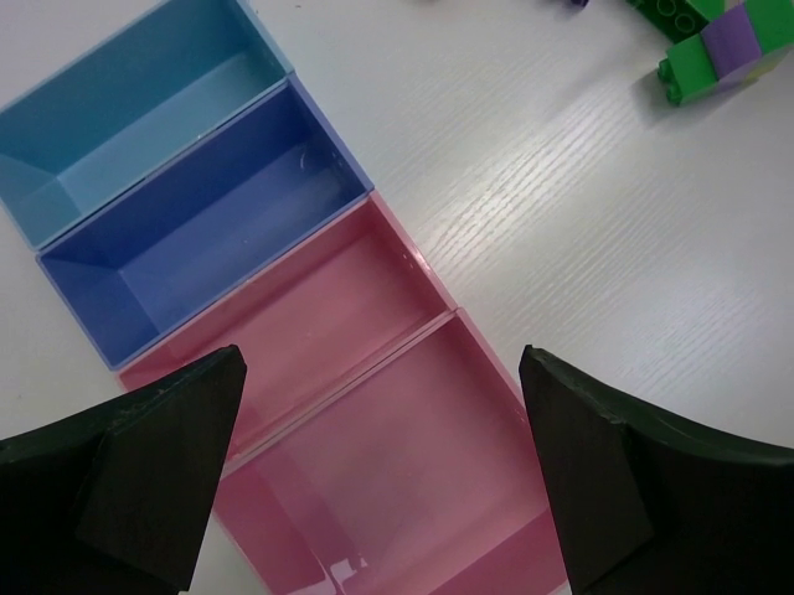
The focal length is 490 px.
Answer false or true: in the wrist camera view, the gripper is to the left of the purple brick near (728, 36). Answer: True
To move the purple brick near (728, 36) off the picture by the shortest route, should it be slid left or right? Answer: Right
